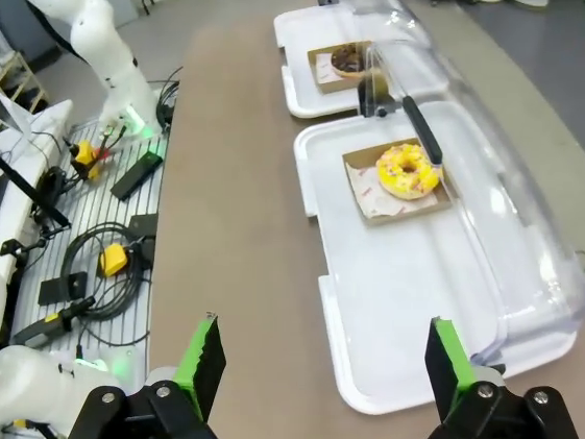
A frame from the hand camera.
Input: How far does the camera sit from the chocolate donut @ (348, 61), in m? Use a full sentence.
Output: The distance between the lens and the chocolate donut @ (348, 61) is 0.73 m.
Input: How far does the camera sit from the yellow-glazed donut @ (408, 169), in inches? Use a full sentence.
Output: The camera sees the yellow-glazed donut @ (408, 169) at a depth of 21 in.
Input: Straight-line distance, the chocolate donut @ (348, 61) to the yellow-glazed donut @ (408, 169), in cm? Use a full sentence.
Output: In the real scene, the chocolate donut @ (348, 61) and the yellow-glazed donut @ (408, 169) are separated by 32 cm, point to point.
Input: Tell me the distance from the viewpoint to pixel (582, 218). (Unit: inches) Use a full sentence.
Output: The distance from the camera to pixel (582, 218) is 53 in.
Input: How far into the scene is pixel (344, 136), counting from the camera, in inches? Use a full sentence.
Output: Pixel (344, 136) is at a depth of 25 in.
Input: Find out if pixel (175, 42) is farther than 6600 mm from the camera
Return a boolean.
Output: False
